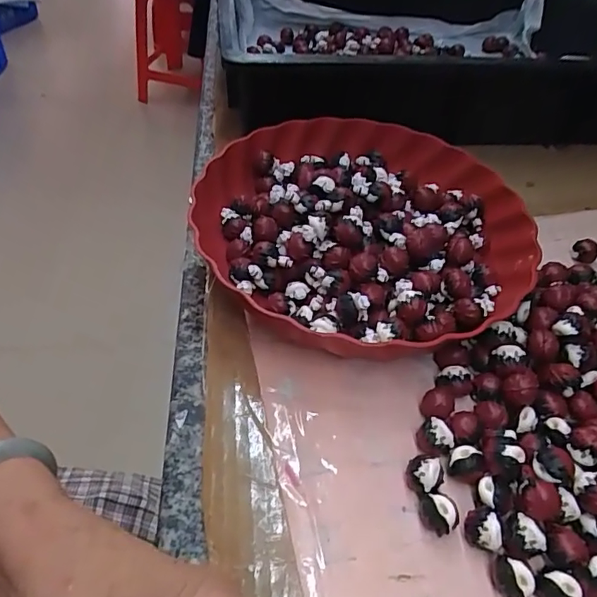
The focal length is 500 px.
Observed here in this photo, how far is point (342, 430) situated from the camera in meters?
0.30

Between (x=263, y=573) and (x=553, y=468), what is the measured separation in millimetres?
157

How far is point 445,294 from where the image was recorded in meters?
0.35

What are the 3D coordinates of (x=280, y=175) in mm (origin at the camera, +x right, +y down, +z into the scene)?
(-16, -107, 437)

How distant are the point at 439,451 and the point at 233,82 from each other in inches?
16.36

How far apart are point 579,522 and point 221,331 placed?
0.781ft

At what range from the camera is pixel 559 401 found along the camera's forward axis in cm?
30.8

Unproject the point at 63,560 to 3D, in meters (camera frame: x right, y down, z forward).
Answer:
(-0.086, 0.096, 0.184)

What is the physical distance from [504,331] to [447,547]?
13.6cm

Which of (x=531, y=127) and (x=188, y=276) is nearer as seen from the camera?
(x=188, y=276)

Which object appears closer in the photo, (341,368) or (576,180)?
(341,368)

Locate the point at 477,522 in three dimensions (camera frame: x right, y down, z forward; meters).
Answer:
(0.090, 0.113, 0.255)

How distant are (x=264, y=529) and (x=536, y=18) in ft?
2.49

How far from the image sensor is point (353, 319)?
0.32 meters

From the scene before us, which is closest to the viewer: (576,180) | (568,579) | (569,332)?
(568,579)

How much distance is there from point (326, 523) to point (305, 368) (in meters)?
0.10

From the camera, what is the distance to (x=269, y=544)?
0.834ft

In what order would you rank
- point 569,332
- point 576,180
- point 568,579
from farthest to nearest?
point 576,180, point 569,332, point 568,579

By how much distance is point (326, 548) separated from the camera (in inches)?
9.95

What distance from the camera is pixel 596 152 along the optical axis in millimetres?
565

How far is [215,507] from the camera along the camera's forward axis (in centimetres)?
26.6

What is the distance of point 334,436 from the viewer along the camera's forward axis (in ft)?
0.98

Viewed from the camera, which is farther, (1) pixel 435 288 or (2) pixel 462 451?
(1) pixel 435 288
